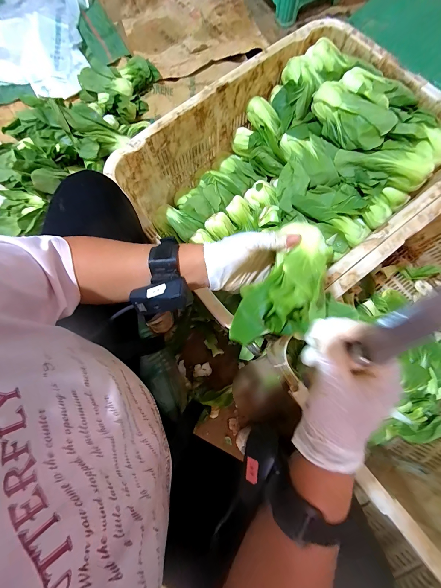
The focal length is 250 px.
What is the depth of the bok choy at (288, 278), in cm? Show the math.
Endpoints: (317, 228), (243, 346)
Real size ~ 15.1 cm
Apparent size = sqrt((317 - 243)**2 + (346 - 228)**2) = 139 px
Depth = focal length * real size / apparent size = 250 * 15.1 / 139 = 27.2 cm
